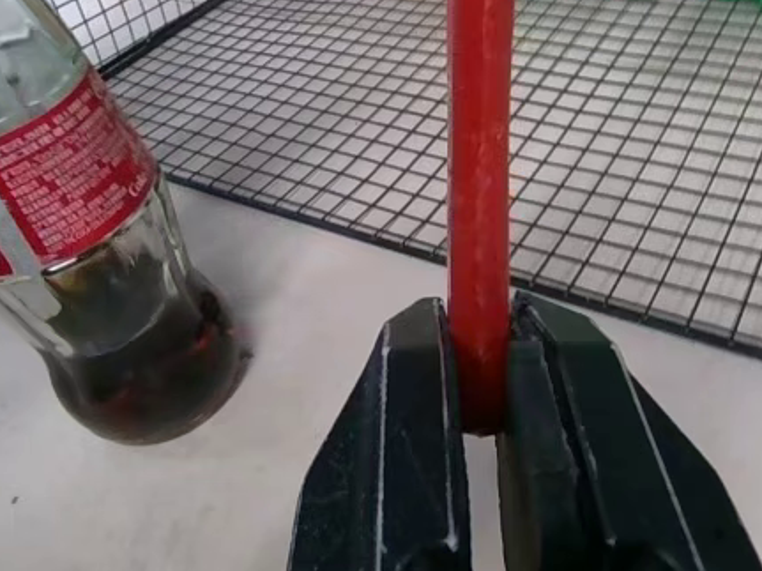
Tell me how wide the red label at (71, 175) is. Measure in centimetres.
About 3.7cm.
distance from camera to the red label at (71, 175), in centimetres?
About 16.6cm.
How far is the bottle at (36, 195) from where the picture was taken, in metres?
Its depth is about 0.163m.
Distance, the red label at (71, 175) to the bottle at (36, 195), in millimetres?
approx 9mm
